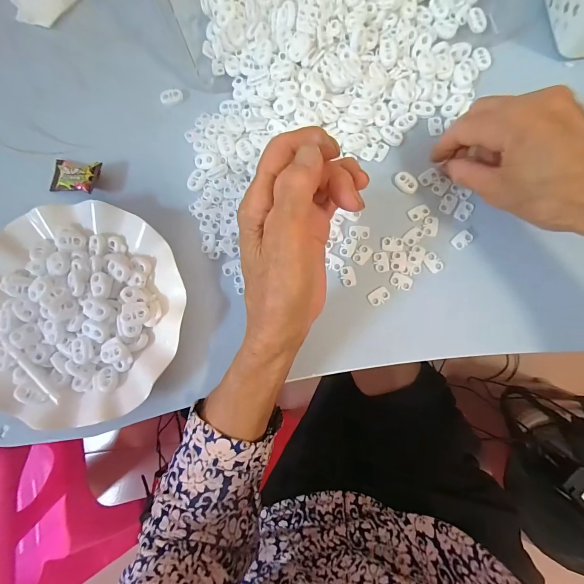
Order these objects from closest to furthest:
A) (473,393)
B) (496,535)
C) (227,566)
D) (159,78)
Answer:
(227,566) → (159,78) → (496,535) → (473,393)

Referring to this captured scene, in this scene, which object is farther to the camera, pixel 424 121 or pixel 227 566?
pixel 424 121

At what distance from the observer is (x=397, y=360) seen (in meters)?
0.28

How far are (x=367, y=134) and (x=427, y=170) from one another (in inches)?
2.52

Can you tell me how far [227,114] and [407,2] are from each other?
7.69 inches

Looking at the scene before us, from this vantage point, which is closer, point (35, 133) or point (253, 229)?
point (253, 229)

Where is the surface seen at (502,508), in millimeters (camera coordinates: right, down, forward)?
(258, 266, 400)

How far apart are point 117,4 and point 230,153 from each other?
0.706ft

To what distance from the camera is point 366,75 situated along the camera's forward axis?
0.29 metres

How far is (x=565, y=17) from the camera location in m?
0.28

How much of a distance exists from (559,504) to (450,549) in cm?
47.9

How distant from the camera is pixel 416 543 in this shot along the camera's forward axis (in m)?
0.31

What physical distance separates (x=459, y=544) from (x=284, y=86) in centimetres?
43.3

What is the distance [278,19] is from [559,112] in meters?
0.24

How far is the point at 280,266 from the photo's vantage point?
175mm

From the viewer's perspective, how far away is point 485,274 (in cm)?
28.1

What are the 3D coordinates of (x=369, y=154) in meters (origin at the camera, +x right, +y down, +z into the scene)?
(0.071, -0.127, 0.301)

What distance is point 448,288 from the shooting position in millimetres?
281

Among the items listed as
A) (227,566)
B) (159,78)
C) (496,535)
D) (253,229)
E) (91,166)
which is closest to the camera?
(253,229)

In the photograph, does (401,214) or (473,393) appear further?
(473,393)

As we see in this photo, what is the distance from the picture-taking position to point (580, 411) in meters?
0.64

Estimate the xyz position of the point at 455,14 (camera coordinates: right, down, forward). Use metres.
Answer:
(0.153, -0.259, 0.304)

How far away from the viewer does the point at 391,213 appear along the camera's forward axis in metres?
0.29
